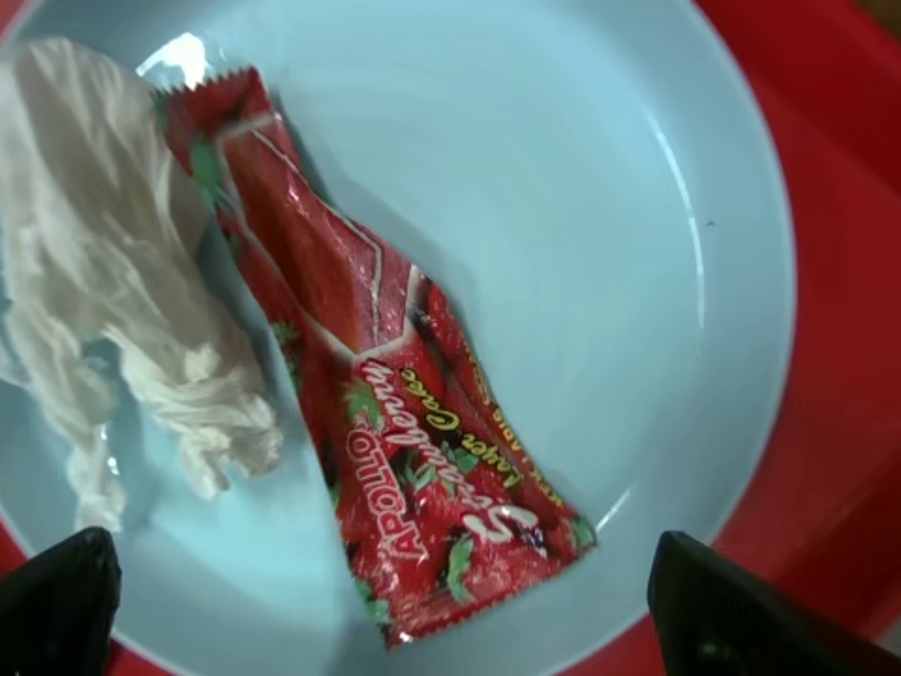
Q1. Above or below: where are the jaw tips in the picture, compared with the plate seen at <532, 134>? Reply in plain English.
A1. The jaw tips appear below the plate seen at <532, 134> in the picture.

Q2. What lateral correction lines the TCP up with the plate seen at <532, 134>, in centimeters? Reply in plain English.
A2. The left/right gap between the gripper fingers and the plate seen at <532, 134> measures 3.3 centimeters right.

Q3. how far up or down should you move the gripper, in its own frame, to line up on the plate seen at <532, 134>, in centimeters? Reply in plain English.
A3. Seen from the wrist camera, the plate seen at <532, 134> sits off the gripper axis vertically, at 5.6 centimeters up.

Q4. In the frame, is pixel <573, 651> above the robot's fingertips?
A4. No.

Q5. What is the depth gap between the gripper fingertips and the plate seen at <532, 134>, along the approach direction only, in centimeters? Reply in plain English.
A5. Moving straight along its axis, the tool tip reaches the level of the plate seen at <532, 134> after 7.1 centimeters.

